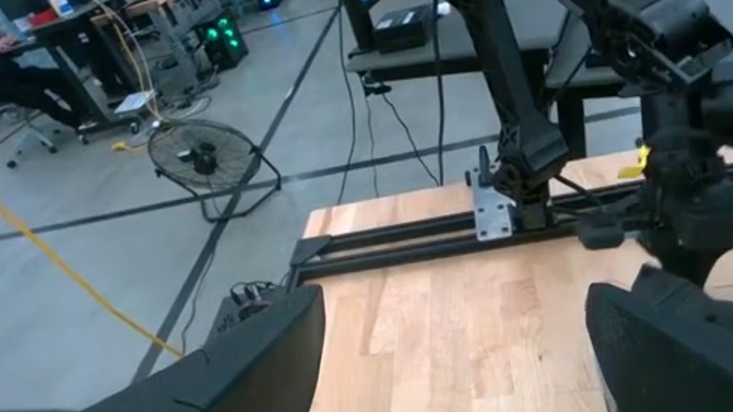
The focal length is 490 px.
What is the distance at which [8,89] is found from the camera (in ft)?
13.739

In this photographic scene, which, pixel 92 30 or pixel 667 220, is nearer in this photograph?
pixel 667 220

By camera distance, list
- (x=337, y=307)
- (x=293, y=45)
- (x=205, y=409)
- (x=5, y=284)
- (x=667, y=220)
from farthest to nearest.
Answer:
(x=293, y=45), (x=5, y=284), (x=337, y=307), (x=667, y=220), (x=205, y=409)

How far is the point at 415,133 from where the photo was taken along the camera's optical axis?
2961 millimetres

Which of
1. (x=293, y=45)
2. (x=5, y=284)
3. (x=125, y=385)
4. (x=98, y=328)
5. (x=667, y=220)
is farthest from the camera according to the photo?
(x=293, y=45)

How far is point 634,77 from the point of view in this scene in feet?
1.268

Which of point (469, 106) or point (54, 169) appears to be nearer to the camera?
point (469, 106)

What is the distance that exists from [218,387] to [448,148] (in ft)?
8.956

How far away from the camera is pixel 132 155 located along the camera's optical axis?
4.046 m

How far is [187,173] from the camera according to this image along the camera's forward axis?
276.2 centimetres

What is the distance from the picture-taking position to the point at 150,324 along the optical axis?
7.471 ft

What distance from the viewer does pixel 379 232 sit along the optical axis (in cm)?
78.8

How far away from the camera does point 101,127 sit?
4598mm

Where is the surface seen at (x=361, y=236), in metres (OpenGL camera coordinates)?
(-0.007, -0.050, -0.796)

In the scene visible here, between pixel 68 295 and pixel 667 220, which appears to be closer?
pixel 667 220

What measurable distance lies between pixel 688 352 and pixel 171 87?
5.290m

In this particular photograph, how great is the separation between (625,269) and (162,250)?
8.576ft

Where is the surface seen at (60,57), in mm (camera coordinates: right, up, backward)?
(-2494, 1212, -4186)

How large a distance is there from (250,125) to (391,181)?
5.444 feet

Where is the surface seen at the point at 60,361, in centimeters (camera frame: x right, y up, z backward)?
(-136.5, -69.9, -226.6)

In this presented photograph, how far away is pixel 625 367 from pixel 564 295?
0.555m

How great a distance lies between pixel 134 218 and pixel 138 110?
1.685m

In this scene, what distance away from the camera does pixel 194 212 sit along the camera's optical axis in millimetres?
2986
